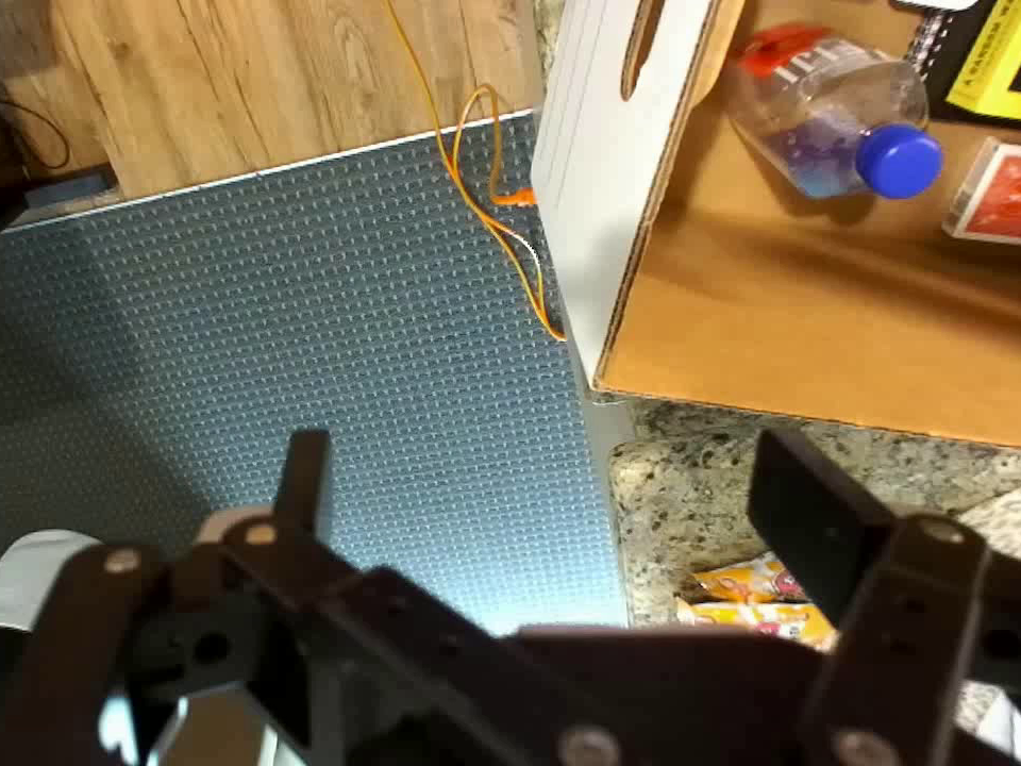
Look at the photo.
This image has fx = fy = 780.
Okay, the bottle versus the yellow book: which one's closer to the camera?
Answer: bottle
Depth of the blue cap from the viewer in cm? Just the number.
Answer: 34.8
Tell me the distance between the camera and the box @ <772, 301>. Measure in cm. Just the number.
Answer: 42.2
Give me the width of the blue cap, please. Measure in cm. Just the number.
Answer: 3.5
